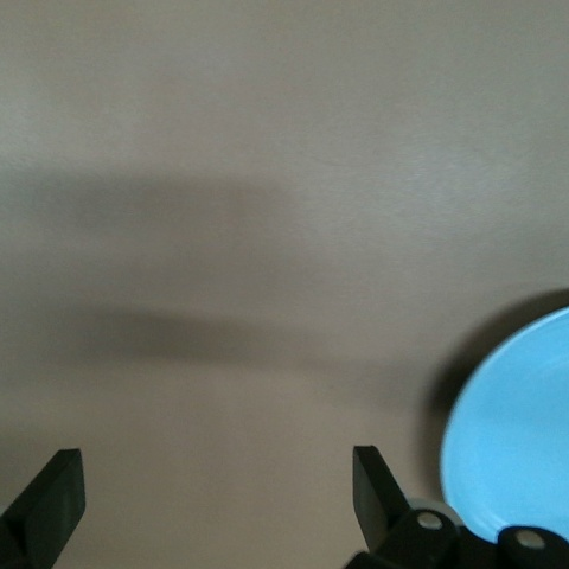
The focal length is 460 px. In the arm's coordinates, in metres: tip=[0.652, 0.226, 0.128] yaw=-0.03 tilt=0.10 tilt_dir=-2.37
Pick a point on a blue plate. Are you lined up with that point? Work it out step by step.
Blue plate: at (535, 447)
Spot straight below the gripper: (243, 343)
Offset right in the image ≈ 0.186 m
Offset up in the image ≈ -0.067 m
Image right, in the arm's axes = (cos(yaw), sin(yaw)) = (cos(-0.03), sin(-0.03)) = (1.000, -0.030)
Image up, in the arm's axes = (-sin(yaw), cos(yaw)) = (0.030, 1.000)
Move = offset right * image right + offset up * image up = 0.186 * (1.000, -0.030) + (-0.067) * (0.030, 1.000) = (0.184, -0.073) m
Target = tip + move = (0.652, 0.226) + (0.184, -0.073) = (0.836, 0.153) m
Distance to move = sqrt(0.184^2 + (-0.073)^2) = 0.198 m
Lined up (within 0.02 m)? 0.198 >= 0.02, so no
